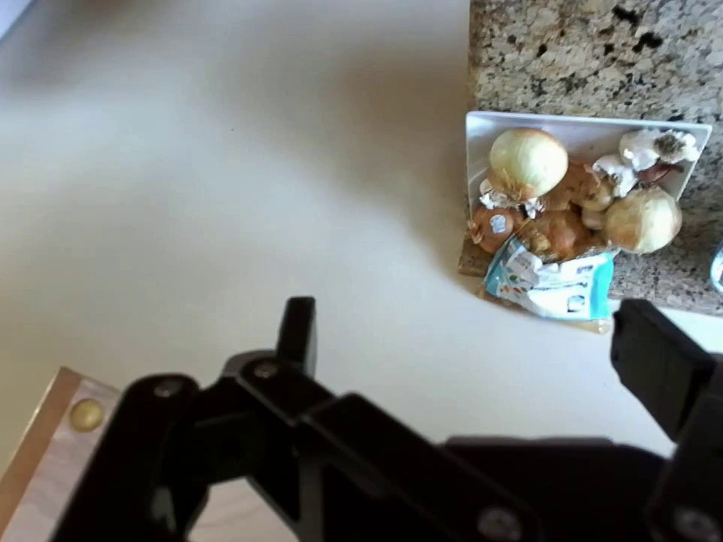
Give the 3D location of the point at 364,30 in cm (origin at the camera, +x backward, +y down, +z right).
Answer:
(-122.6, -53.4, 0.6)

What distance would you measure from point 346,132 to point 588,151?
1.677 ft

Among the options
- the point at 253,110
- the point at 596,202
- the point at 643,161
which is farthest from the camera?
the point at 253,110

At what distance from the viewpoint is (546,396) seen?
2.596 ft

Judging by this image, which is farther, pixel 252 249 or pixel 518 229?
pixel 252 249

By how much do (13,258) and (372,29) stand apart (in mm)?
870

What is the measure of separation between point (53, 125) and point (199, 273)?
55.9 centimetres

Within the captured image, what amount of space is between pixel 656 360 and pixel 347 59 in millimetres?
1157

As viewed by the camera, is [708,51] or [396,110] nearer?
[708,51]

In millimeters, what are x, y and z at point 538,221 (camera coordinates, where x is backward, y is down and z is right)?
(-791, -71, 253)

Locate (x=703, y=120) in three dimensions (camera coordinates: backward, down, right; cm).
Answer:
(-64.0, -17.5, 39.7)

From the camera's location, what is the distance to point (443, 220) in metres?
0.957

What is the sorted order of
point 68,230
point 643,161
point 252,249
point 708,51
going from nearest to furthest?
point 708,51 → point 643,161 → point 252,249 → point 68,230

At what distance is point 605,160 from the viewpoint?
0.690 meters

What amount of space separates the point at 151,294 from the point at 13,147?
0.543m

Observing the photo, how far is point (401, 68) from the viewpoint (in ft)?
3.766

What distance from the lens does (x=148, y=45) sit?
51.42 inches

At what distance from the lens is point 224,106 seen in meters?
1.171

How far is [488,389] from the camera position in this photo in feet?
2.651

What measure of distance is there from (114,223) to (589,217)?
0.842 m

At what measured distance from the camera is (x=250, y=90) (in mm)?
1183

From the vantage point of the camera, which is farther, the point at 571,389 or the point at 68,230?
the point at 68,230

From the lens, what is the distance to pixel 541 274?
766 mm
